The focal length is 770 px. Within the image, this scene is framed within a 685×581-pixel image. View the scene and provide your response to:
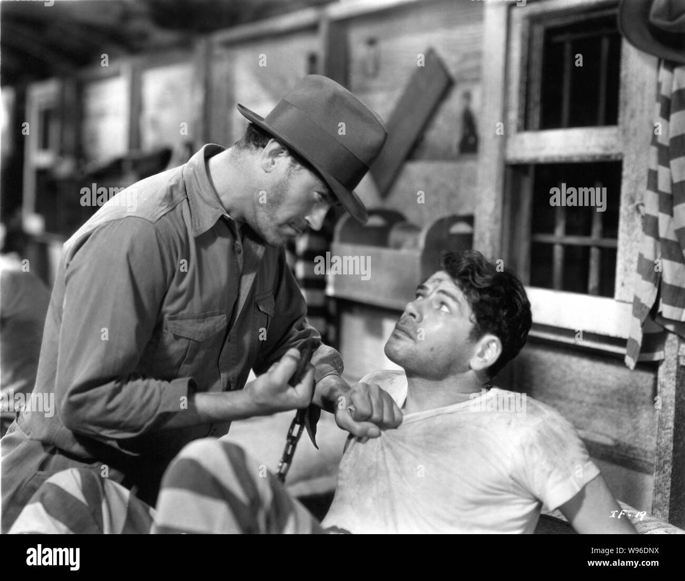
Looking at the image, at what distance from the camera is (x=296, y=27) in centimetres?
508

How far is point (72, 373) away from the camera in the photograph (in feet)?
6.21

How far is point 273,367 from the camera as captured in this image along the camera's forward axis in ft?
6.23

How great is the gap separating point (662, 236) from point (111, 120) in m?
6.50

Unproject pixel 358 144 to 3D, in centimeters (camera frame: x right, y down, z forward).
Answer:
(4, -42, 221)

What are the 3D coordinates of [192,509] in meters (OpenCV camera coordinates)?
(-0.33, 0.48, 1.68)

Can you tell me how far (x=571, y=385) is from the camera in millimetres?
3303

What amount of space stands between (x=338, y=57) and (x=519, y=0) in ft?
5.62

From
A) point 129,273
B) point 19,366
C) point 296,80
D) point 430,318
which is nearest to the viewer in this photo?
point 129,273

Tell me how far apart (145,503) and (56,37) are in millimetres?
6863

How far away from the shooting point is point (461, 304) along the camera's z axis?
90.5 inches

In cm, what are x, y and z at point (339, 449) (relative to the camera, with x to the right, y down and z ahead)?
(-2, 89, 430)

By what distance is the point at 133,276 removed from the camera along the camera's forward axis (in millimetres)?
1958

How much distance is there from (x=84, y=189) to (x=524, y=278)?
4.86m

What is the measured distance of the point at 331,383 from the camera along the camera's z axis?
2.38 meters

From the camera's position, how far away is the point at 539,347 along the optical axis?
343cm

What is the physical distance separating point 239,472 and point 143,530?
1.55 ft

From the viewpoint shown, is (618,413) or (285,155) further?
(618,413)

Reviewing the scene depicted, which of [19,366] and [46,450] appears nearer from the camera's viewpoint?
[46,450]

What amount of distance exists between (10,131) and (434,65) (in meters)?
7.42

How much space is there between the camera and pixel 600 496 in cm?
194

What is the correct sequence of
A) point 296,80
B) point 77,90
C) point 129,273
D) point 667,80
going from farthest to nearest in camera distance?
1. point 77,90
2. point 296,80
3. point 667,80
4. point 129,273

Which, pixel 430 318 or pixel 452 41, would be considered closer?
pixel 430 318
